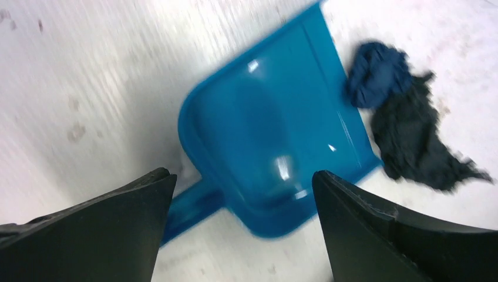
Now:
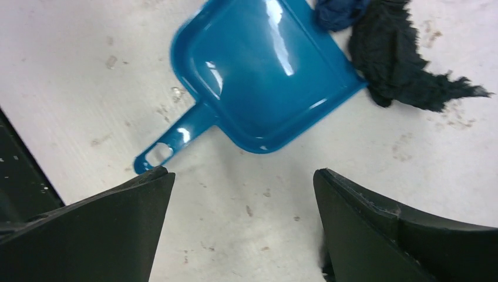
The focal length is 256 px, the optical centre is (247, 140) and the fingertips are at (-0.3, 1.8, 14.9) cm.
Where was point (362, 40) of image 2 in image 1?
[393, 125]
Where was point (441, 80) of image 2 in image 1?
[452, 161]
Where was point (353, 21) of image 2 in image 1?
[385, 102]
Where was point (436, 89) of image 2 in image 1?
[448, 171]
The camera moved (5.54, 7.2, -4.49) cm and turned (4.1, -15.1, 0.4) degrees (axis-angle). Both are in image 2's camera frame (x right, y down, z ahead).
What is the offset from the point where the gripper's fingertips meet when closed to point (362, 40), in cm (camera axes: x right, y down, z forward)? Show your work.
Same point in image 1: (393, 125)
Lens distortion: small
With the camera's turn undone = (393, 125) rotated by (-4.1, 15.1, -0.4) degrees = (501, 141)
Shift in x = 501 - 362 = 139 px
Pixels from centre = 501 - 247 = 254 px
Depth = (focal length * move right - pixels from centre * move ahead) / shift = (256 * 5.54 - 254 * (-4.49)) / 139 = (1418.24 - (-1140.46)) / 139 = 2558.7 / 139 = 18.4 cm
Right of the camera = (x - centre x) * depth / focal length = (362 - 247) * 18.4 / 256 = 8.3 cm
Down from the camera = (y - centre y) * depth / focal length = (40 - 140) * 18.4 / 256 = -7.2 cm
From the fingertips = (right, down, depth) - fingertips = (8.3, -7.2, 18.4) - (-0.3, 1.8, 14.9) = (8.6, -9.0, 3.5) cm
Would closing now pinch that exact spot? no
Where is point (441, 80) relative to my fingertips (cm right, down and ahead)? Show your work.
Same point in image 1: (452, 161)
Lens distortion: small
With the camera's turn undone = (452, 161) rotated by (-4.1, 15.1, -0.4) degrees = (600, 187)
Shift in x = 600 - 441 = 159 px
Pixels from centre = 600 - 247 = 353 px
Depth = (focal length * move right - pixels from centre * move ahead) / shift = (256 * 5.54 - 353 * (-4.49)) / 159 = (1418.24 - (-1584.97)) / 159 = 3003.21 / 159 = 18.9 cm
Right of the camera ~ 14.6 cm
Down from the camera ~ -4.5 cm
From the fingertips = (right, down, depth) - fingertips = (14.6, -4.5, 18.9) - (-0.3, 1.8, 14.9) = (14.9, -6.3, 4.0) cm
Would closing now pinch that exact spot? no
